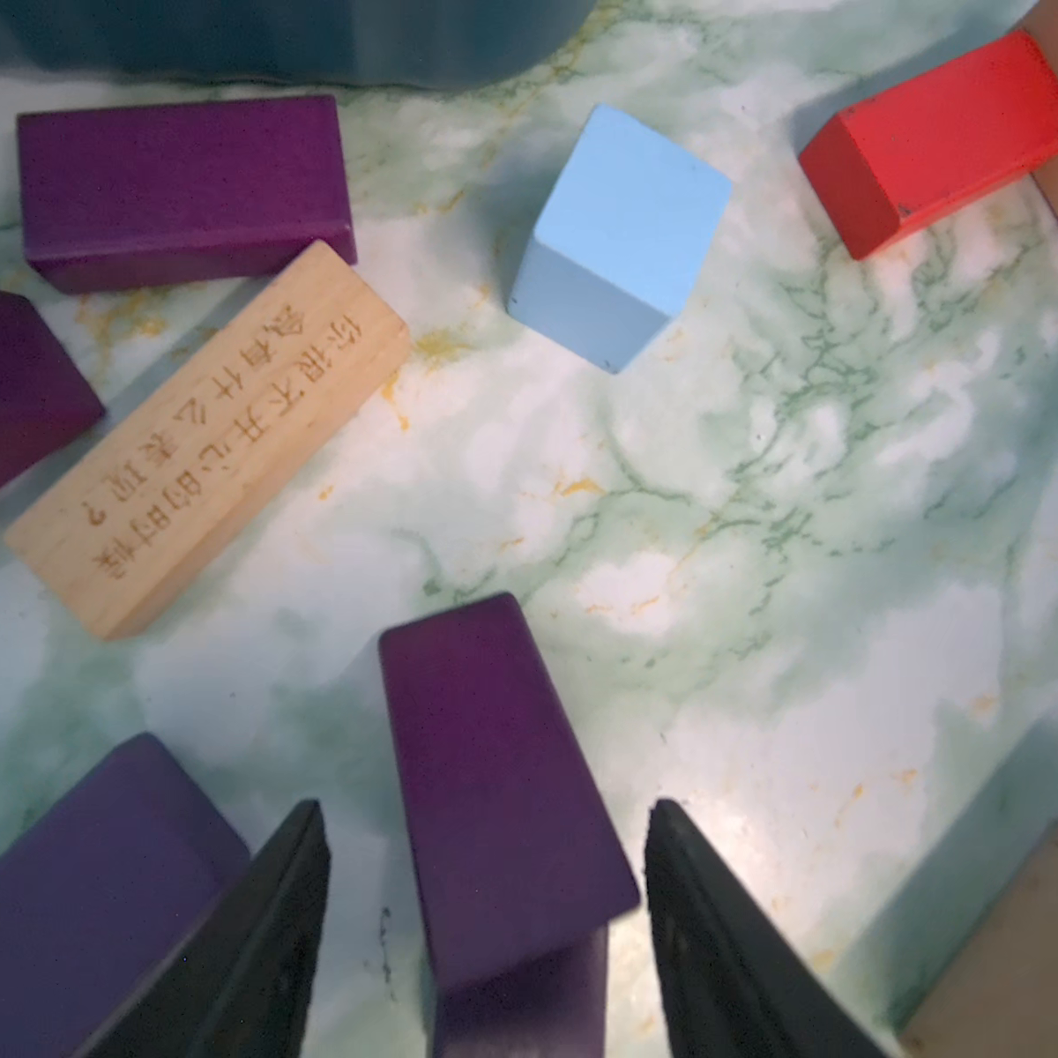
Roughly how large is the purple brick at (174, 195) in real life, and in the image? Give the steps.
Actual span ≈ 6.0 cm
Edge pixels: (22, 205), (346, 184)
Apparent span = √((346 - 22)² + (205 - 184)²) = 325 px
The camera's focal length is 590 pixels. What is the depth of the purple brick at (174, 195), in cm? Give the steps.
Distance = focal length × actual span / apparent span = 590 × 6.0 / 325 = 10.9 cm
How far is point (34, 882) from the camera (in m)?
0.09
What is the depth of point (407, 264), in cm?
13.2
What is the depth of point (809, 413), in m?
0.14
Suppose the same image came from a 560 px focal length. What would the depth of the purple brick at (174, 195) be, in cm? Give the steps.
Distance = focal length × actual span / apparent span = 560 × 6.0 / 325 = 10.3 cm
